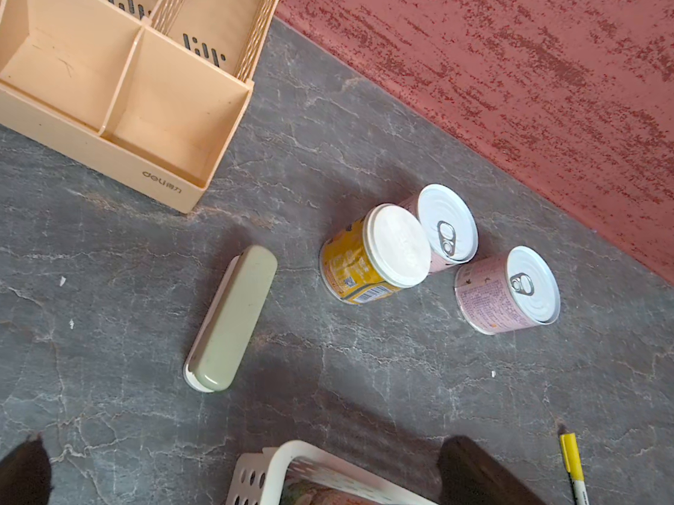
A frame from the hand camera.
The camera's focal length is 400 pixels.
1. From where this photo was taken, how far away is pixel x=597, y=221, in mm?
roughly 751mm
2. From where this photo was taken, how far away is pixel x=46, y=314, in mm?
roughly 238mm
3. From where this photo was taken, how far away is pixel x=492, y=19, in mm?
roughly 493mm
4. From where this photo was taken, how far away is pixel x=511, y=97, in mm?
roughly 575mm
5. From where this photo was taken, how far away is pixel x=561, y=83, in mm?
roughly 555mm
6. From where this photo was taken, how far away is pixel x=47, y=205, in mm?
roughly 256mm
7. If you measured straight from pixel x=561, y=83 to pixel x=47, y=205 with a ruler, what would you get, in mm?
roughly 580mm
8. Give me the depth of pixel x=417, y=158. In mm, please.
roughly 533mm
